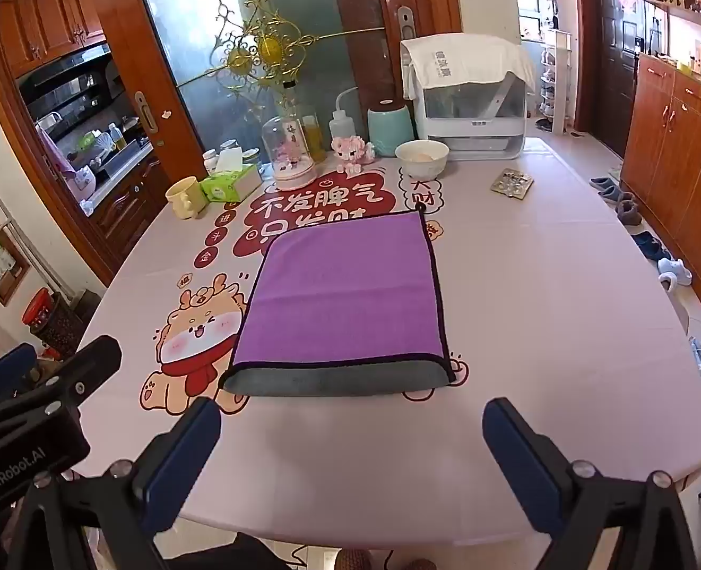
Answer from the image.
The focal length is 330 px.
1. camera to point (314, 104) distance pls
around 0.795 metres
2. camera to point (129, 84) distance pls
around 0.700 metres
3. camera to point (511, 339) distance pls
around 0.378 metres
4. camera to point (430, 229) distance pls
around 0.551 metres
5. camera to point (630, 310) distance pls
around 0.356 metres
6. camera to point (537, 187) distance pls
around 0.590 metres
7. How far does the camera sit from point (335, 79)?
around 0.746 metres
